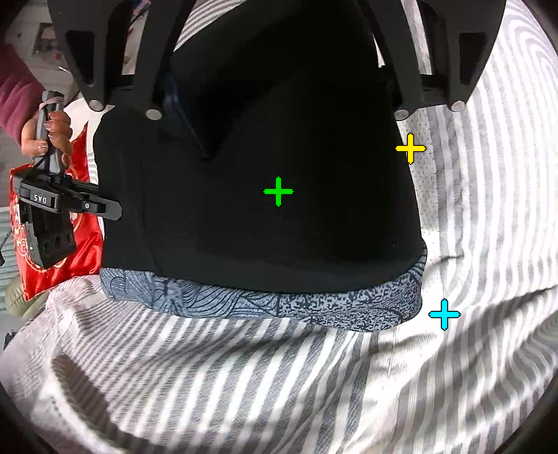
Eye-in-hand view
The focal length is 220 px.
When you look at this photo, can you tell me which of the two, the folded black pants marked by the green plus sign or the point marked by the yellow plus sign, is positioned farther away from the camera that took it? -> the point marked by the yellow plus sign
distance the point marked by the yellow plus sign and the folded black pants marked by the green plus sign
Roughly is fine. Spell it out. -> ten centimetres
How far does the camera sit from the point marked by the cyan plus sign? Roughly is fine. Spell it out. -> eleven centimetres
